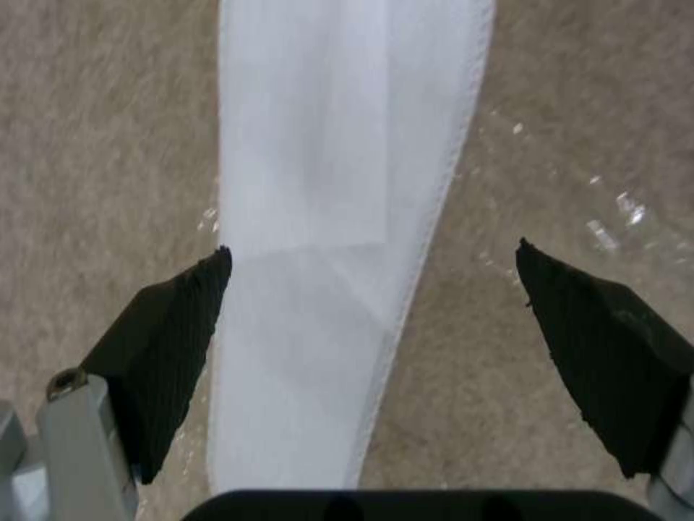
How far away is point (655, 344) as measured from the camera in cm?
7.6

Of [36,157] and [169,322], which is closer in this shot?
[169,322]

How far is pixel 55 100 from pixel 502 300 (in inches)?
9.77

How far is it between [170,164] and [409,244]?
12.8 centimetres

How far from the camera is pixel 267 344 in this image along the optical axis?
0.179 m

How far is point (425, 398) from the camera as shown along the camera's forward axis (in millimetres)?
172

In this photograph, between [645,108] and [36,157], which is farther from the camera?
[36,157]

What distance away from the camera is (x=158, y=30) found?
6.80 inches

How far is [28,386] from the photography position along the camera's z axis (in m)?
0.245

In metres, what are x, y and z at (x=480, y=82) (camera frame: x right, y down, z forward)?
(0.052, -0.053, 0.139)

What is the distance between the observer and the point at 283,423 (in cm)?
18.4

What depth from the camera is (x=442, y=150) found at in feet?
0.470

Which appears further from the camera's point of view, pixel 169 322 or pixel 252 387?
pixel 252 387

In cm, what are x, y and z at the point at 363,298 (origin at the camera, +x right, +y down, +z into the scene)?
(0.7, 1.3, 16.2)

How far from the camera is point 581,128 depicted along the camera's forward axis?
0.137 meters

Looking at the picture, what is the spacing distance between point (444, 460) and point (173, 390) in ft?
0.460

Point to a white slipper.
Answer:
(324,217)

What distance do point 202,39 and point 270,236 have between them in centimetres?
7.8
